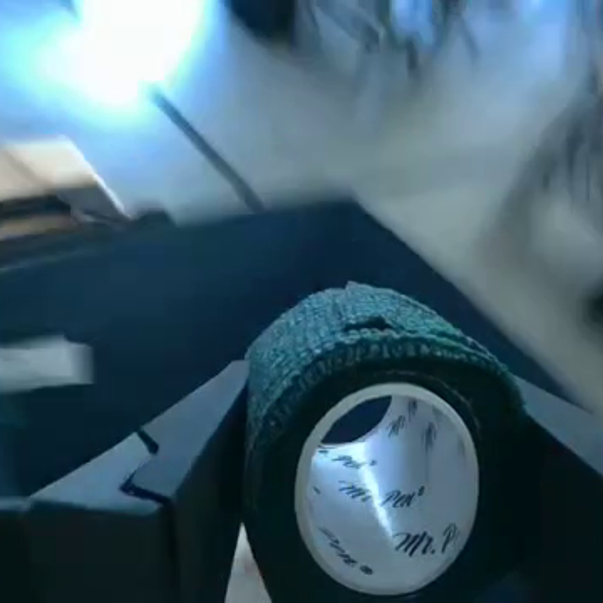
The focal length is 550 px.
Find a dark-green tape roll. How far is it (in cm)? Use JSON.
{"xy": [386, 513], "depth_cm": 9.1}
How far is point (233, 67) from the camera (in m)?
2.99
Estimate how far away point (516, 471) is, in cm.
8.3
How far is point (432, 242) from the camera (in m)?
2.56
